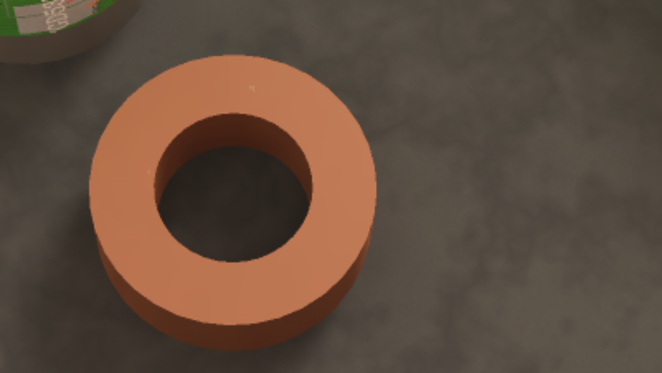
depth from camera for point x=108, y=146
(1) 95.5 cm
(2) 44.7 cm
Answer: (2) 44.7 cm
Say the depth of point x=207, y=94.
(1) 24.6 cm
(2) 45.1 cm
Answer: (2) 45.1 cm
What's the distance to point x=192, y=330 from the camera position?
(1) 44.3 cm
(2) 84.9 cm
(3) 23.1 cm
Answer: (1) 44.3 cm
